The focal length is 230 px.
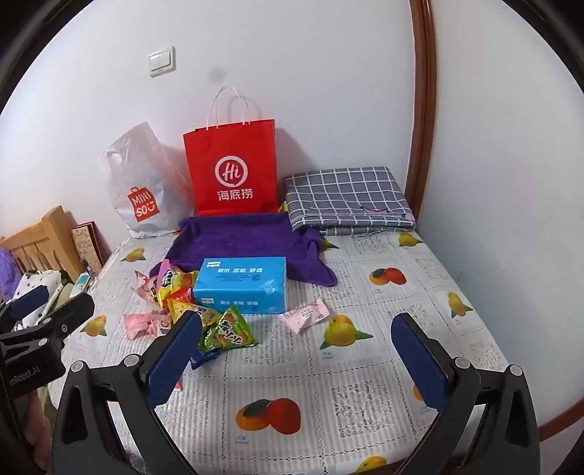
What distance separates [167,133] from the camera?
0.531m

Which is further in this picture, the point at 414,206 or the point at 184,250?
the point at 414,206

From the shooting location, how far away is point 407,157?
0.660 metres

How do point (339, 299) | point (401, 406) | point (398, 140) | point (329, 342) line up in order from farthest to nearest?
point (398, 140), point (339, 299), point (329, 342), point (401, 406)

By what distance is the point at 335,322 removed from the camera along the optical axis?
1.152ft

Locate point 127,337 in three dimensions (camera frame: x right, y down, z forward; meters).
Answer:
(-0.310, 0.162, 0.301)

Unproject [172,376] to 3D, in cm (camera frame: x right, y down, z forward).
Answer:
(-5.1, 5.3, 7.1)

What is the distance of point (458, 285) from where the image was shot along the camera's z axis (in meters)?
0.543

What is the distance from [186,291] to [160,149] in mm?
403

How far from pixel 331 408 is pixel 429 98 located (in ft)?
2.643

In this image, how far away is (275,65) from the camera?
46.4 centimetres

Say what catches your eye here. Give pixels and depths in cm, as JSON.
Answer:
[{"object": "folded checked cloth", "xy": [347, 199], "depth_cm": 60.6}, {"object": "red paper bag", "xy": [231, 168], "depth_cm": 52.0}, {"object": "purple cloth", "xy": [248, 240], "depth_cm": 54.2}, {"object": "white plastic bag", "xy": [142, 190], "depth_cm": 48.1}, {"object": "blue tissue pack", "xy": [242, 285], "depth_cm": 34.5}]

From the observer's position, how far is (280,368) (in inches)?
11.24

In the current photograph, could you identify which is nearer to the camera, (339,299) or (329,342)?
(329,342)

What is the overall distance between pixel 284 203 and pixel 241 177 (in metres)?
0.140

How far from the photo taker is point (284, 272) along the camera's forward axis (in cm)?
37.3

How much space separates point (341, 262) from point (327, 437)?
34.6 centimetres

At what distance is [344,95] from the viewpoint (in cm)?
53.4
